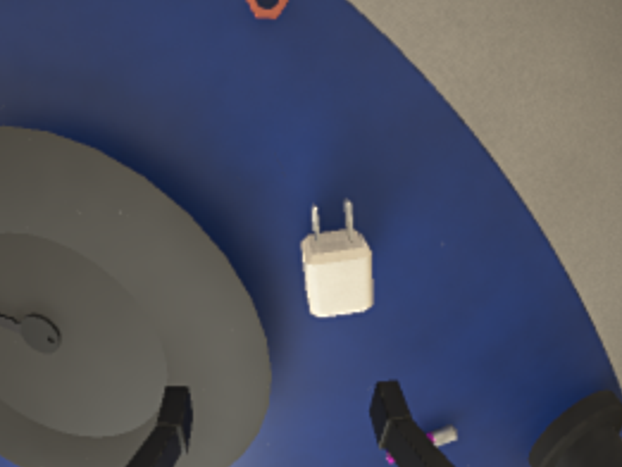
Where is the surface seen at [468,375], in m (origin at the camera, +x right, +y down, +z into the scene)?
(0.092, 0.079, 0.208)

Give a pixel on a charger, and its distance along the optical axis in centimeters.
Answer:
[337,268], 14.5 centimeters

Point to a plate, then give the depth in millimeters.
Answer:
(86, 279), 157 millimeters

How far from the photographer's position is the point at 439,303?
0.186 m

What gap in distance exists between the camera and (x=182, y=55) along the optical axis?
0.435 feet

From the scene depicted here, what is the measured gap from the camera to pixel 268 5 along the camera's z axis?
0.425 ft

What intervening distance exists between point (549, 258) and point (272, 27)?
0.559 feet

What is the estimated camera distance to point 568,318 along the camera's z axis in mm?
203

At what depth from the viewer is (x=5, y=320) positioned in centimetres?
15.8

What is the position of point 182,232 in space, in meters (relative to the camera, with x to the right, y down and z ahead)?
(-0.047, 0.000, 0.142)

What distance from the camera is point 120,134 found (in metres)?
0.140

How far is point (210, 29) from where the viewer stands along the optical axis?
130 mm

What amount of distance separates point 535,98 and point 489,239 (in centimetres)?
86.9

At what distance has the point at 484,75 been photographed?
0.804m
